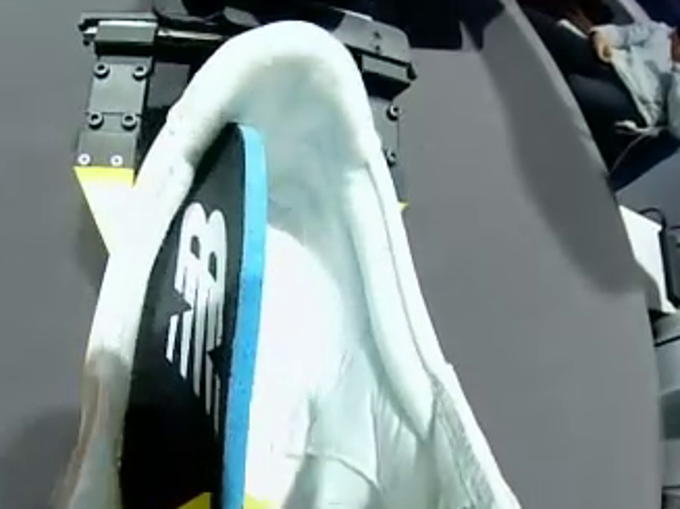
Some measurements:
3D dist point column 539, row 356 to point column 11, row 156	31.3 cm
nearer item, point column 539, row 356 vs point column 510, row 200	point column 539, row 356
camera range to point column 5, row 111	18.4 cm
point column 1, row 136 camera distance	17.8 cm
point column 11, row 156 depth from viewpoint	17.5 cm
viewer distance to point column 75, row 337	15.5 cm
